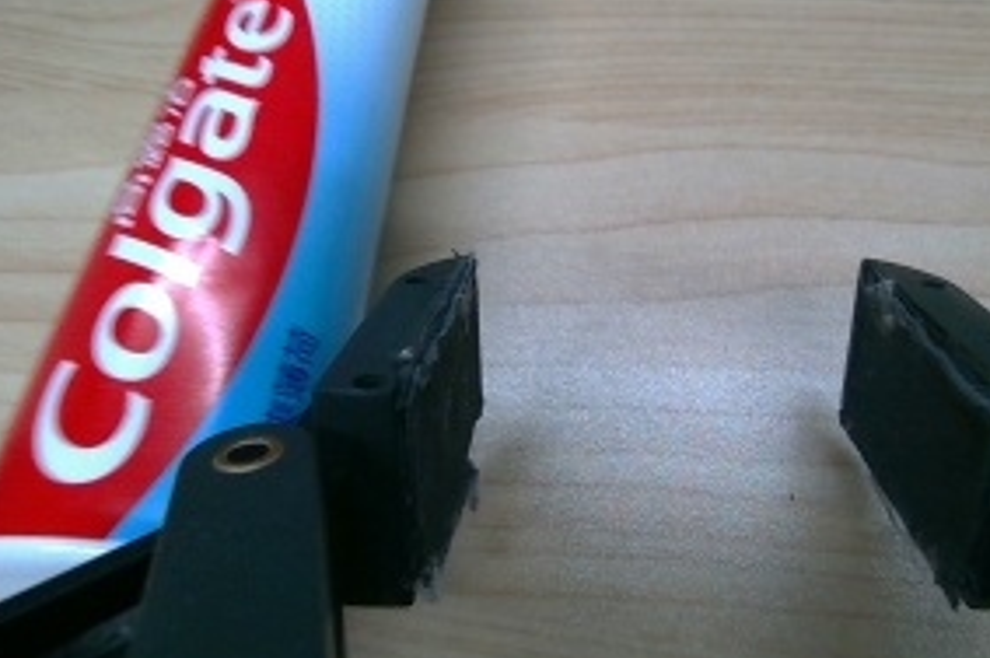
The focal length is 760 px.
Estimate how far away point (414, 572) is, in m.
0.072
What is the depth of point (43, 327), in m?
0.128
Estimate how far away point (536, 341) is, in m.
0.123
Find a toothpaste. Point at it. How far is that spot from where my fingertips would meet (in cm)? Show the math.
Where the fingertips would meet: at (664, 334), depth ≈ 11.2 cm
Toothpaste: at (211, 316), depth ≈ 8.6 cm
Forward = object depth - fingertip depth = 8.6 - 11.2 = -2.6 cm
Right of the fingertips ≈ -5.3 cm
Down from the fingertips ≈ -0.4 cm
Distance = √(forward² + right² + down²) = √((-2.6)² + (-5.3)² + (-0.4)²) = 5.9 cm
